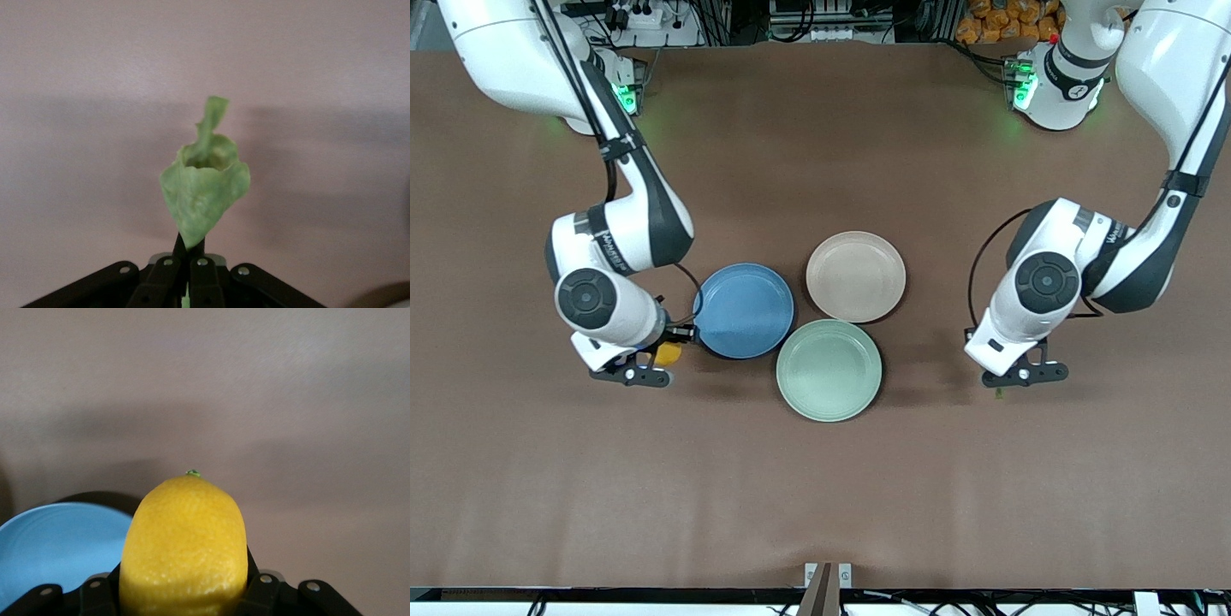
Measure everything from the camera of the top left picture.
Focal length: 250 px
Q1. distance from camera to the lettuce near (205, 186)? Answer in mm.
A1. It's roughly 126 mm from the lens.

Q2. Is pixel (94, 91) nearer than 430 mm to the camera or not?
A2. yes

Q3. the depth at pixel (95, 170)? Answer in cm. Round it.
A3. Roughly 28 cm.

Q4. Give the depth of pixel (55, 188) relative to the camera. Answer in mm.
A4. That's 291 mm.

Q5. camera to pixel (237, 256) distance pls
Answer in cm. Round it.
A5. Approximately 27 cm.

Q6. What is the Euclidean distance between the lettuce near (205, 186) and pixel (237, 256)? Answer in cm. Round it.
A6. Just about 18 cm.

